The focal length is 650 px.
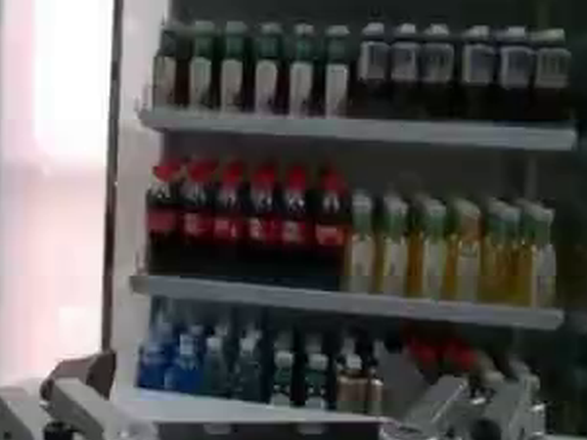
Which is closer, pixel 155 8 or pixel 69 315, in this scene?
pixel 155 8

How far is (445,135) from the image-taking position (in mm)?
1340

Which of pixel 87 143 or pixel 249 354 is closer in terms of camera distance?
pixel 249 354

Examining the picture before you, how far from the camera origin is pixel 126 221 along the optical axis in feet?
4.64

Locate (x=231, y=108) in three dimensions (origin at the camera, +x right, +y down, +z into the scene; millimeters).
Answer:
(-135, -239, 1372)

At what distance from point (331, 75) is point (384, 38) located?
0.449 ft

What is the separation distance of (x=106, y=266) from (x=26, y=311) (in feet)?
3.10

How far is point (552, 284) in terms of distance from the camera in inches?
54.15

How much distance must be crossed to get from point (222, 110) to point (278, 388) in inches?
24.01

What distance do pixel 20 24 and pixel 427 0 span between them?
1.23 m

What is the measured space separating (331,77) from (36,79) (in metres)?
1.08

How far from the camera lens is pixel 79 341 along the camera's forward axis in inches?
80.80

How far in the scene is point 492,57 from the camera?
136.4 cm

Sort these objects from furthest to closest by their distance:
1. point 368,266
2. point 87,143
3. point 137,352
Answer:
point 87,143 > point 137,352 > point 368,266

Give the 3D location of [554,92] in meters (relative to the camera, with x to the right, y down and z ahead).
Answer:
(0.525, -0.260, 1.380)

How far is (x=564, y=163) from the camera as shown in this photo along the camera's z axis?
1432 millimetres

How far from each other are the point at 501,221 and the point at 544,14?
551 millimetres

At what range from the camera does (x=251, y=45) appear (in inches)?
54.80

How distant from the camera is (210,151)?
167.6cm

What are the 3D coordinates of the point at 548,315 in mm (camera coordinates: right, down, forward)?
(503, 190, 1363)

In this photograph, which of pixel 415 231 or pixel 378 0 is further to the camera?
pixel 378 0

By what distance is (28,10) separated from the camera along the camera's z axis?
1.92 m

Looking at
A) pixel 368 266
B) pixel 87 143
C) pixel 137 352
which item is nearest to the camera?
pixel 368 266
